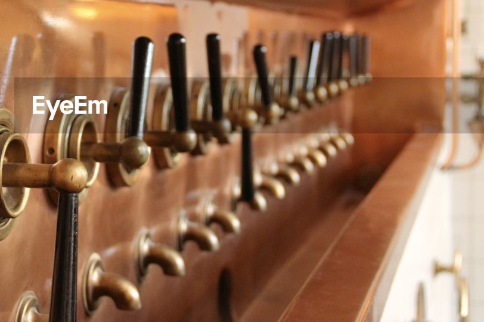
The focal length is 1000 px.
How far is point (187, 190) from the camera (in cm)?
86.7
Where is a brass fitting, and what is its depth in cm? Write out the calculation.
Position in the image: (106, 287)
Edge pixels: (84, 272), (139, 308)
Span in the image = sqrt((139 - 84)^2 + (308 - 272)^2) = 66 px
Real span ≈ 4.4 cm
Depth = focal length * real span / span in the image = 1000 * 4.4 / 66 = 66.7 cm
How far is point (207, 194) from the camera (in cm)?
91.1
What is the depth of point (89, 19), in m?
0.685
